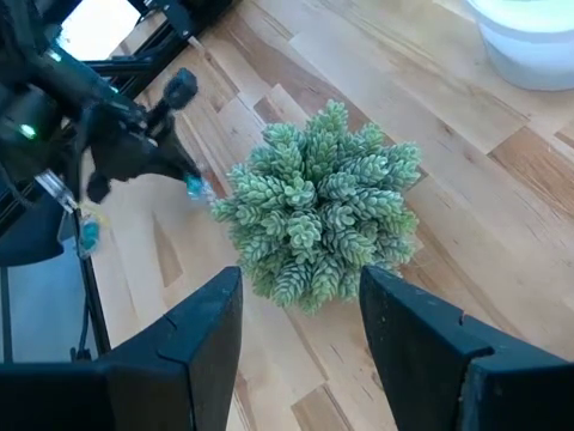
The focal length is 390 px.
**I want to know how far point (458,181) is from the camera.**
Roughly 34.1 centimeters

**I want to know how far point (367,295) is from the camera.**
Roughly 10.0 centimeters

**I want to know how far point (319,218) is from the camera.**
Roughly 25.1 centimeters

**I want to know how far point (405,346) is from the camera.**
Roughly 7.9 centimeters

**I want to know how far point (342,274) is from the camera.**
Roughly 26.1 centimeters

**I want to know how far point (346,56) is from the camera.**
Roughly 45.3 centimeters

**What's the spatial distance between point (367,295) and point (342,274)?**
Roughly 16.3 centimeters

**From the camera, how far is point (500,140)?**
Roughly 33.6 centimeters

